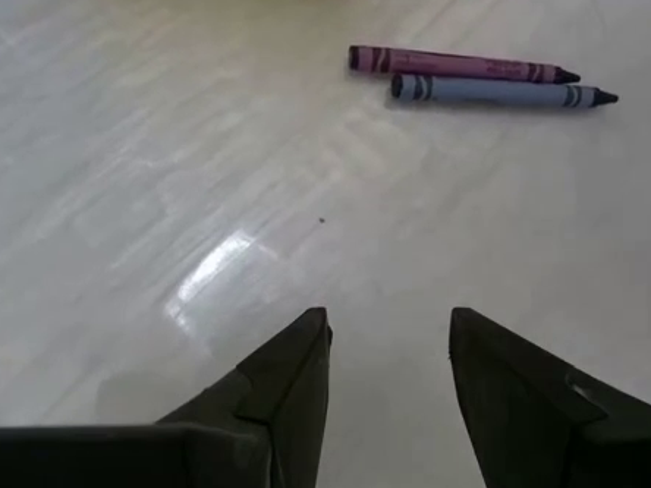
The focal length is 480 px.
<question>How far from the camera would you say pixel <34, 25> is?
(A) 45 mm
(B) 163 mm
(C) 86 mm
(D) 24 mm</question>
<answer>(B) 163 mm</answer>
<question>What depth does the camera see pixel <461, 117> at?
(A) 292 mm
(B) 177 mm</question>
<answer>(B) 177 mm</answer>
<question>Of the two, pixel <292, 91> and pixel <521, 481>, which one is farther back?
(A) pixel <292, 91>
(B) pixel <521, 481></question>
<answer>(A) pixel <292, 91></answer>
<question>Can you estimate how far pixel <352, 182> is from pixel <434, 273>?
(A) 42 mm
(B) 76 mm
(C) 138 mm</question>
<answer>(A) 42 mm</answer>
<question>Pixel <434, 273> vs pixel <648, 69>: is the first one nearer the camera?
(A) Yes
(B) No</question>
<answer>(A) Yes</answer>
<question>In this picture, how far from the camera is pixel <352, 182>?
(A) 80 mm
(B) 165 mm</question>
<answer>(B) 165 mm</answer>
